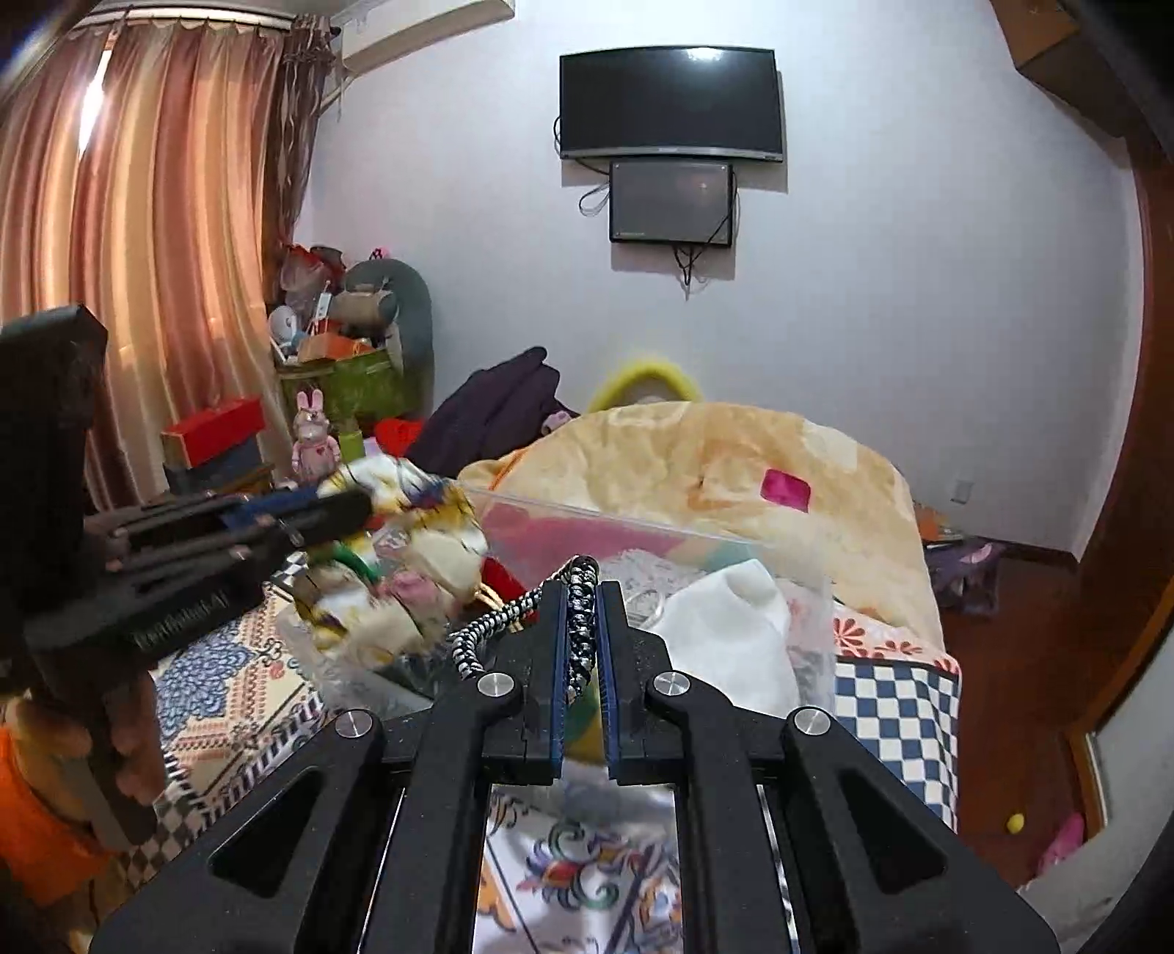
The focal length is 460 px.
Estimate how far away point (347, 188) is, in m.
1.565
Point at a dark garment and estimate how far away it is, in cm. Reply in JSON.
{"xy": [499, 409], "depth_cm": 92.5}
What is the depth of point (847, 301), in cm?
119.9
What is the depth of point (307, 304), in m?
1.605
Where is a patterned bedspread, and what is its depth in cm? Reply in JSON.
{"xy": [580, 869], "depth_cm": 15.1}
